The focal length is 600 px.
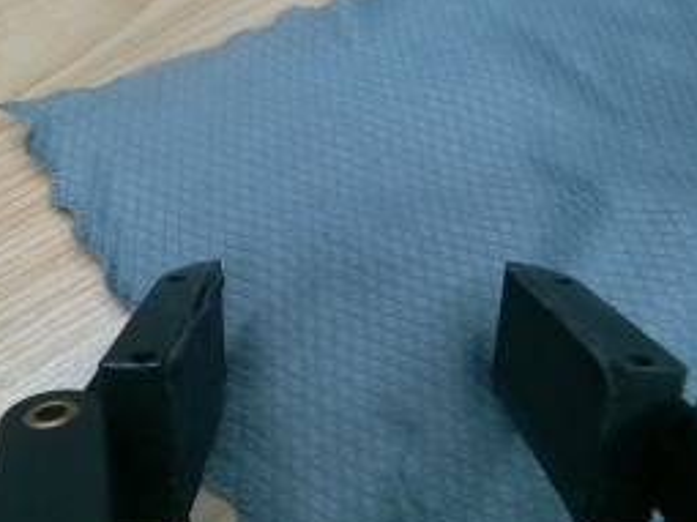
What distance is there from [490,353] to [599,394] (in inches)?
1.74

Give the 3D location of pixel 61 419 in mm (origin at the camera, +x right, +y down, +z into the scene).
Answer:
(-33, 18, 64)

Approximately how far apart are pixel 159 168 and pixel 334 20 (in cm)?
6.2

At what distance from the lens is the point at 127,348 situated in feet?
0.231

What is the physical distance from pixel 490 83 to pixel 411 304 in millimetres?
63

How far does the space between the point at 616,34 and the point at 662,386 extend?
4.71 inches

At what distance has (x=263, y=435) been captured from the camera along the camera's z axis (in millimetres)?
103

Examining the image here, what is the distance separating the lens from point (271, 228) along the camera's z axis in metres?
0.124

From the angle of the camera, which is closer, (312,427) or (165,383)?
(165,383)

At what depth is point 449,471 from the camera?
0.335ft

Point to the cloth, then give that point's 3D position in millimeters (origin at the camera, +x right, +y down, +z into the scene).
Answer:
(545, 113), at (46, -34, 143)

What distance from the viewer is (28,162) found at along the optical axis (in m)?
0.129

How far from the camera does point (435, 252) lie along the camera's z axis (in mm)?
123

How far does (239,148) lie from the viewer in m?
0.134

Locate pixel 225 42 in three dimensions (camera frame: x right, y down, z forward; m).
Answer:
(-0.031, -0.056, 0.150)

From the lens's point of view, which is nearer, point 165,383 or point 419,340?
point 165,383

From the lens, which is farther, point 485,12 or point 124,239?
point 485,12

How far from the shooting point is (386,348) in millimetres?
112
